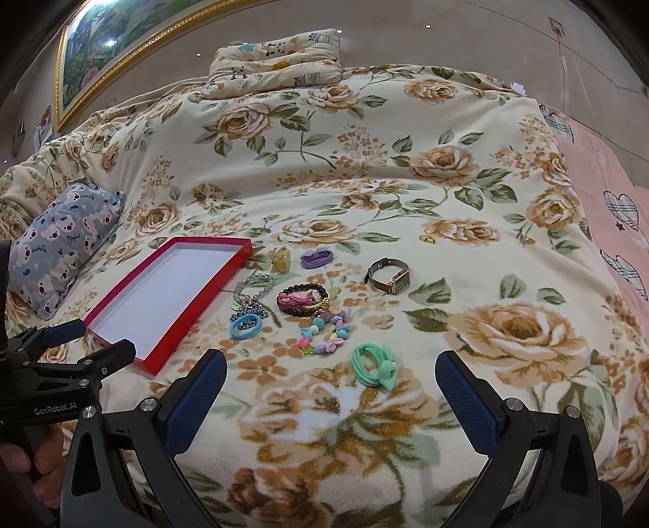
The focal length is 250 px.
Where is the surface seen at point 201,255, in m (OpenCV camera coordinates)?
(-0.255, -0.046, 0.450)

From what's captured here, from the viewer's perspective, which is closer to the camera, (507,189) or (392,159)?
(507,189)

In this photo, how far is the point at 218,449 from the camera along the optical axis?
15.3 cm

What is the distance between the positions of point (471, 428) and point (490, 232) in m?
0.44

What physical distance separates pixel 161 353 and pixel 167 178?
64.1 cm

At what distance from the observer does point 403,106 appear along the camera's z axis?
55.7cm

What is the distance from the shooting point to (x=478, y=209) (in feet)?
1.65

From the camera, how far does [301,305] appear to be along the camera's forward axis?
1.017 feet

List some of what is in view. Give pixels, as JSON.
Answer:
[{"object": "soft blue hair ring", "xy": [245, 325]}, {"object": "stretchy mint hair tie", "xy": [371, 364]}]

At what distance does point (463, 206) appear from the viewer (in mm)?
510

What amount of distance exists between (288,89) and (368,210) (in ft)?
1.54

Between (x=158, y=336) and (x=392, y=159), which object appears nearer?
(x=158, y=336)

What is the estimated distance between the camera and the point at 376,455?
0.15 meters

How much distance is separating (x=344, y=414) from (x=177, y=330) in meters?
0.22

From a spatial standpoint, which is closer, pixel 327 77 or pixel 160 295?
pixel 160 295

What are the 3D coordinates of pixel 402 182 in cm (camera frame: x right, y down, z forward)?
(18.9, -24.9, 59.9)

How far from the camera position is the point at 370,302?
297mm

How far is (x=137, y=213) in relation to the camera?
0.64 metres
